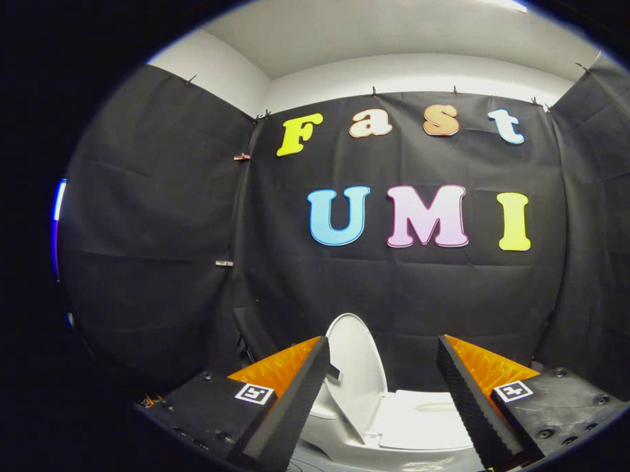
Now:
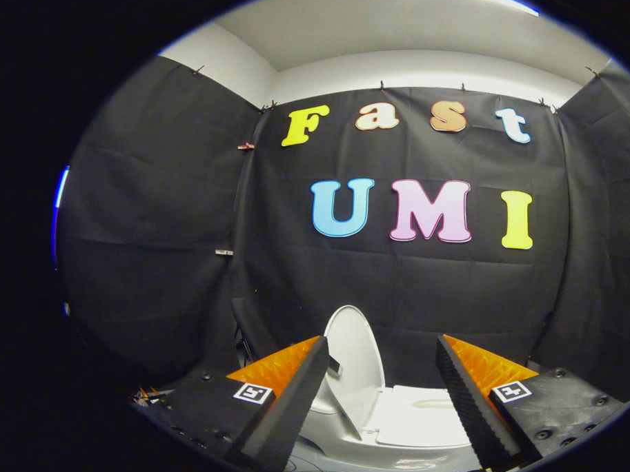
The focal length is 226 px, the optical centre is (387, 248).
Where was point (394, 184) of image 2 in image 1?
[389, 191]
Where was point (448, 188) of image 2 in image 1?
[443, 193]
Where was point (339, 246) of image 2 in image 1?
[338, 254]
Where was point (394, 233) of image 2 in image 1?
[391, 240]
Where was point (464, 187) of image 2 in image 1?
[460, 191]
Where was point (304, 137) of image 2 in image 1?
[299, 146]
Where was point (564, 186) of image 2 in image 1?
[560, 185]
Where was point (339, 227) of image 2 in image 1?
[336, 235]
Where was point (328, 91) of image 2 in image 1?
[321, 98]
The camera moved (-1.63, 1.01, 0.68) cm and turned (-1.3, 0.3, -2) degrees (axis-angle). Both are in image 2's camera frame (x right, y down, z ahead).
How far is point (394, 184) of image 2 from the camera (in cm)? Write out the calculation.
Match in image 1: (389, 191)
Lens distortion: too large to triangulate
Depth by eye ≈ 100.4 cm
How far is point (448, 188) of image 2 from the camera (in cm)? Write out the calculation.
Match in image 1: (443, 193)
Lens distortion: too large to triangulate
Depth by eye ≈ 98.2 cm
